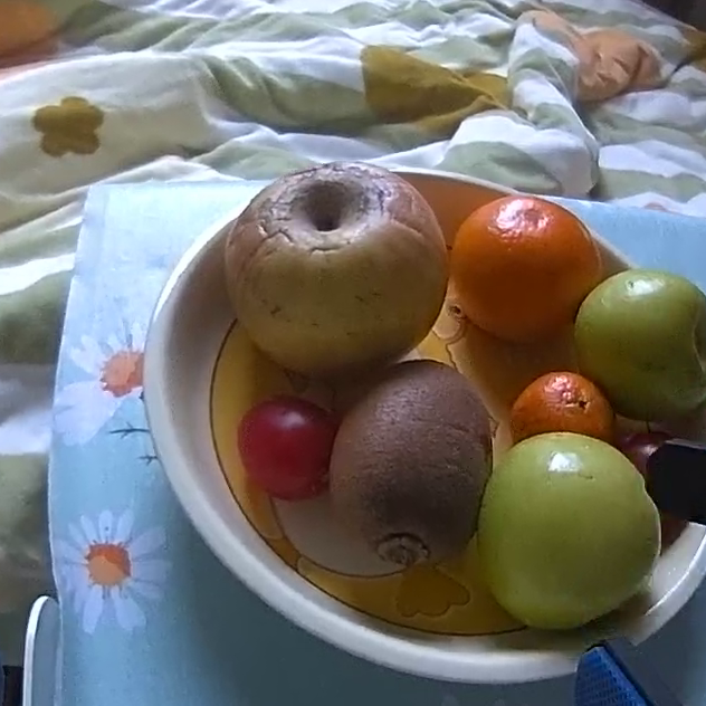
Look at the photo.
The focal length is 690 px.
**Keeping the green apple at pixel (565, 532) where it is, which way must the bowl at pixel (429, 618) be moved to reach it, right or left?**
Right

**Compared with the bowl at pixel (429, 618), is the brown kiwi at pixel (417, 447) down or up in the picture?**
Up

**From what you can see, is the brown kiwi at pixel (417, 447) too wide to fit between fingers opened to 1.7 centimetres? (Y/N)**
Y

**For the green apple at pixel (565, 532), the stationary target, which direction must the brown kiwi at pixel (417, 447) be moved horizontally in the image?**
Right

